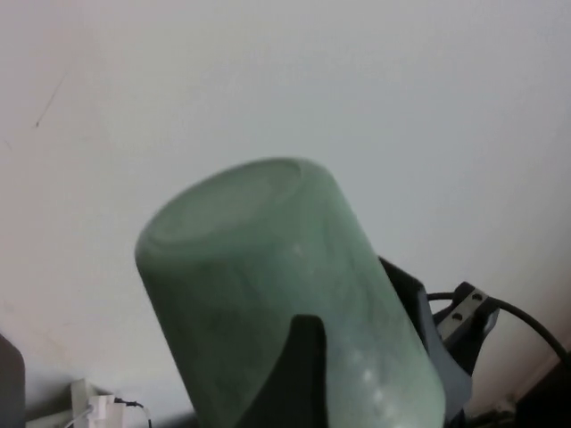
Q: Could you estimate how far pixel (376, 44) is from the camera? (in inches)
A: About 21.8 inches
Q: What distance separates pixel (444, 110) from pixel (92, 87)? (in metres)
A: About 0.385 metres
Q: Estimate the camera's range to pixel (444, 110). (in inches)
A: About 24.6 inches
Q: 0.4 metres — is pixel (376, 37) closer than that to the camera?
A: No
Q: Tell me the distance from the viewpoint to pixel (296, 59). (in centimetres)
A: About 55.8 centimetres
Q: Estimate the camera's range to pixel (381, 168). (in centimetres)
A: About 66.0 centimetres
